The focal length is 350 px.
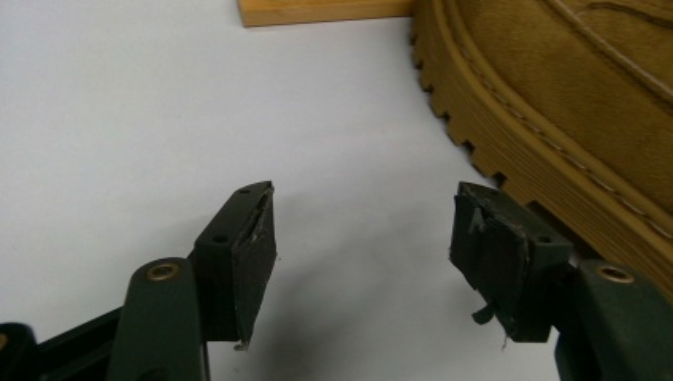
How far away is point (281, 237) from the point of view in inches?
5.09

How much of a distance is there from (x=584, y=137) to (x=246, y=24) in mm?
170

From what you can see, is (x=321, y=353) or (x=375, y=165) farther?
(x=375, y=165)

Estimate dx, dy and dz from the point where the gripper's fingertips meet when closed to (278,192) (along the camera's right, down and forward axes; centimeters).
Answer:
(-3.3, -0.7, 2.5)

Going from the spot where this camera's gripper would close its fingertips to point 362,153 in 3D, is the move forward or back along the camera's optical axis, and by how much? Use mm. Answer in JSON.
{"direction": "forward", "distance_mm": 43}

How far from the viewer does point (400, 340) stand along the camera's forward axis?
0.116m

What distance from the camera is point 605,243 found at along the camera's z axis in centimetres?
12.5

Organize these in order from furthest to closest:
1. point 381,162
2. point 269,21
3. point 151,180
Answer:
point 269,21 > point 381,162 > point 151,180

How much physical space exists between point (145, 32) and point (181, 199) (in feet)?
0.340

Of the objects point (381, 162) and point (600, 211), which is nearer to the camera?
point (600, 211)

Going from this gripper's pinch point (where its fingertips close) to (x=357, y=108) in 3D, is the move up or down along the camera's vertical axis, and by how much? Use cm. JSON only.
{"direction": "up", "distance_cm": 4.8}

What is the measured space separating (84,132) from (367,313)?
0.134 m

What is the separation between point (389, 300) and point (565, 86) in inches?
3.94

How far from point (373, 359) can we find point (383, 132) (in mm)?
99

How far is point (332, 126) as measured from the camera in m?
0.162

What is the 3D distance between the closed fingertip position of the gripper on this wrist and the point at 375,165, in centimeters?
4.4

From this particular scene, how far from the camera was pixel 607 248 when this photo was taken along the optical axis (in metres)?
0.125

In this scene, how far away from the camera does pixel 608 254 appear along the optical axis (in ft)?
0.411

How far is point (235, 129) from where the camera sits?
15.2 cm

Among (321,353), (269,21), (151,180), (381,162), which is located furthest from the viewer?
(269,21)

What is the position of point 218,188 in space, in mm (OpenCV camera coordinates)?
(-47, -1, 136)

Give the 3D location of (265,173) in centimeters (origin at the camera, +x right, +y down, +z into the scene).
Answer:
(-2.9, -0.7, 14.3)

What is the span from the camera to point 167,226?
12.5 cm

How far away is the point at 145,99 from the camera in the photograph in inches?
6.06

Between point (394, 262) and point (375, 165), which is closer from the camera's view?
point (394, 262)

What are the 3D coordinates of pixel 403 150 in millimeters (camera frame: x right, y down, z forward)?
(31, -19, 160)

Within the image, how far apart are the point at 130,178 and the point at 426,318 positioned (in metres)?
0.123
